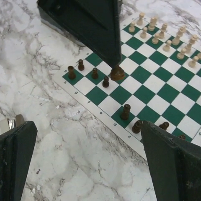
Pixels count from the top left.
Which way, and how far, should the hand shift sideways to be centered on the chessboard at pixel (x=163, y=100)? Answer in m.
right: 0.154 m
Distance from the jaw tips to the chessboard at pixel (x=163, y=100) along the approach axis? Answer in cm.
17.1 cm
